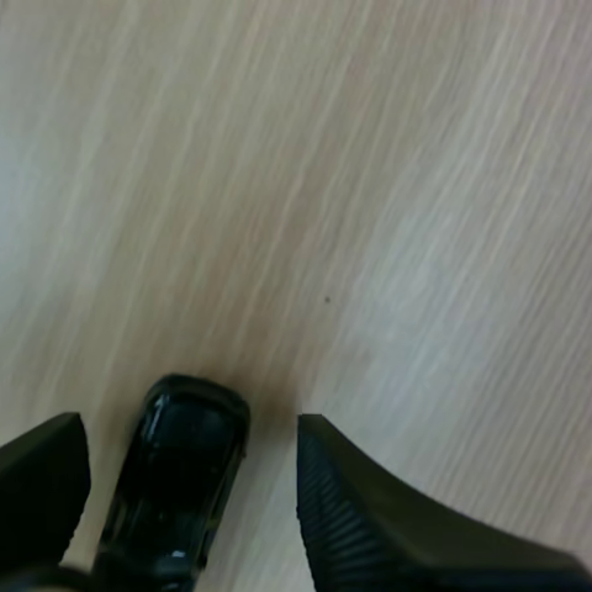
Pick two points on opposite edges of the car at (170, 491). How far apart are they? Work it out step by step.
Physical span ≈ 2.7 cm
Endpoints: (121, 474), (224, 510)
Span in the image = √((224 - 121)² + (510 - 474)²) = 109 px
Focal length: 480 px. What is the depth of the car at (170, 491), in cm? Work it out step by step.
Distance = focal length × physical span / span in the image = 480 × 2.7 / 109 = 11.9 cm
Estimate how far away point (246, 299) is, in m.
0.128
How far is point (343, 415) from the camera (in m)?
0.134
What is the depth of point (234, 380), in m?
0.131
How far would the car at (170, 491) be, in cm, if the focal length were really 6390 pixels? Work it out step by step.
Distance = focal length × physical span / span in the image = 6390 × 2.7 / 109 = 158.3 cm
